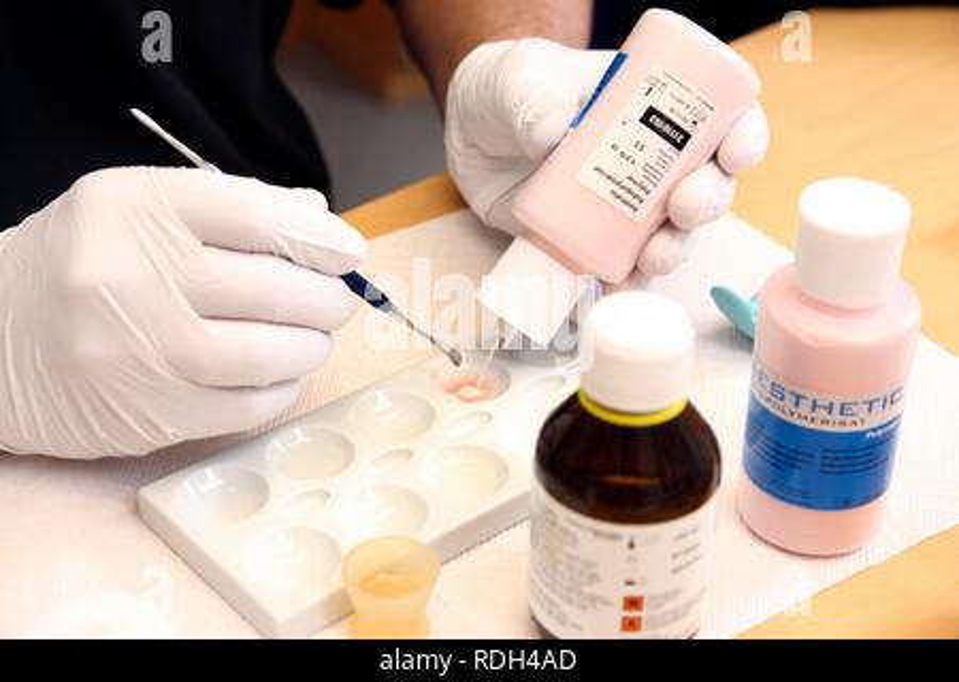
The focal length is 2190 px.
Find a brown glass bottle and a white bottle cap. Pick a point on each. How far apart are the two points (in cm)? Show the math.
Brown glass bottle: at (625, 484), depth ≈ 62.8 cm
White bottle cap: at (851, 241), depth ≈ 65.5 cm
Offset across the image ≈ 9.9 cm
Depth offset = 65.5 - 62.8 = 2.7 cm
Distance = sqrt(offset across the image^2 + depth offset^2) = sqrt(9.9^2 + 2.7^2) = 10.3 cm
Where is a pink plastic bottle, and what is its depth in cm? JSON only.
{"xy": [832, 371], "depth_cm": 67.0}
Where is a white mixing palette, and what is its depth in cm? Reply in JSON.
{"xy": [356, 486], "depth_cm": 73.2}
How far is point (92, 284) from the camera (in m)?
0.721
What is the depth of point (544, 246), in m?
0.773
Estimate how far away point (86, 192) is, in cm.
74.2
